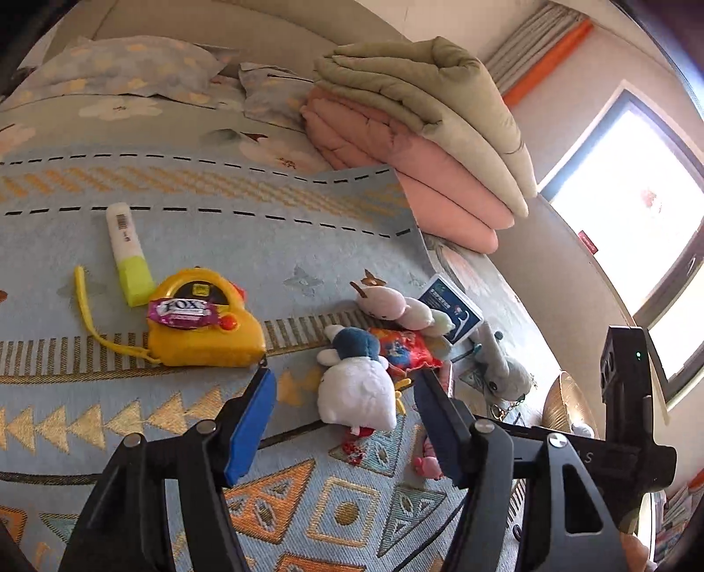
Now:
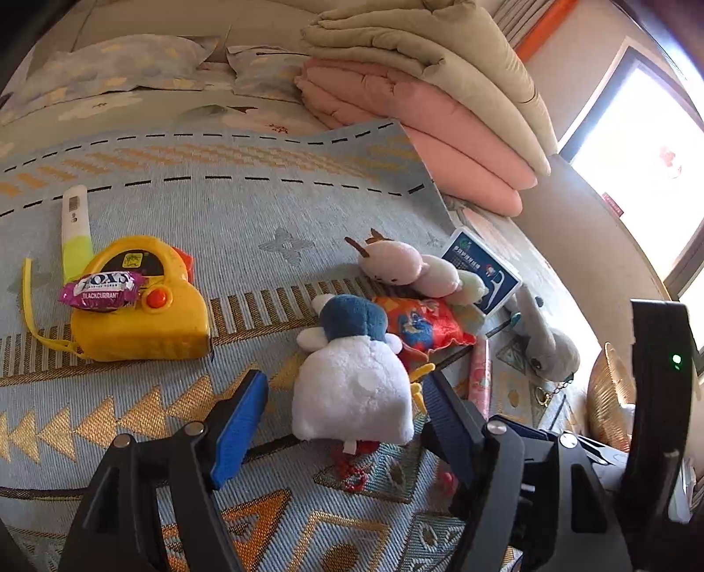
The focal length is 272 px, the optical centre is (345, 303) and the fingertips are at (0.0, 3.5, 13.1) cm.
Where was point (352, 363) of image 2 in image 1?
[359, 374]
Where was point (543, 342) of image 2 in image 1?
[497, 369]
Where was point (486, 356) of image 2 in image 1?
[450, 377]
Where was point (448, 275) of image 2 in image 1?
[424, 314]
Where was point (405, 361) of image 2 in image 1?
[390, 375]
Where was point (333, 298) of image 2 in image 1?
[343, 329]
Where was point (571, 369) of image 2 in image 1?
[523, 391]
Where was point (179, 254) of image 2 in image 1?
[235, 288]
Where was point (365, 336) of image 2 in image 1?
[367, 357]
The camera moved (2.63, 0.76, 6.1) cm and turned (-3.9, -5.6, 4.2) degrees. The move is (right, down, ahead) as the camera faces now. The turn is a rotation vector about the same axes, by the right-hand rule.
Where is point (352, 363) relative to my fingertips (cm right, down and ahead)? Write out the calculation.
In image 1: (359, 374)
Lens distortion: small
Without the rotation = (359, 374) rotated by (3.9, 5.6, -4.2) degrees = (390, 353)
Disparity in x = 390 − 352 = 38 px
Pixels from centre = 390 − 345 = 45 px
Depth = (focal length × move right − pixels from centre × move ahead) ÷ disparity = (272 × 2.63 − 45 × 6.1) ÷ 38 = (715.36 − 274.5) ÷ 38 = 440.86 ÷ 38 = 11.6 cm
Right of the camera = (x − centre x) × depth ÷ focal length = (352 − 345) × 11.6 ÷ 272 = 0.3 cm
Down from the camera = (y − centre y) × depth ÷ focal length = (363 − 303) × 11.6 ÷ 272 = 2.6 cm
Offset = (right, down, depth) − fingertips = (0.3, 2.6, 11.6) − (0.0, 3.5, 13.1) = (0.3, -0.9, -1.5) cm
Between the fingers? maybe
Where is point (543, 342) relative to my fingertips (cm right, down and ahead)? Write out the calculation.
In image 1: (497, 369)
Lens distortion: too large to triangulate
Depth by eye ≈ 21.6 cm
Right of the camera ≈ 19.7 cm
Down from the camera ≈ 4.0 cm
Offset = (right, down, depth) − fingertips = (19.7, 4.0, 21.6) − (0.0, 3.5, 13.1) = (19.7, 0.5, 8.5) cm
Between the fingers? no
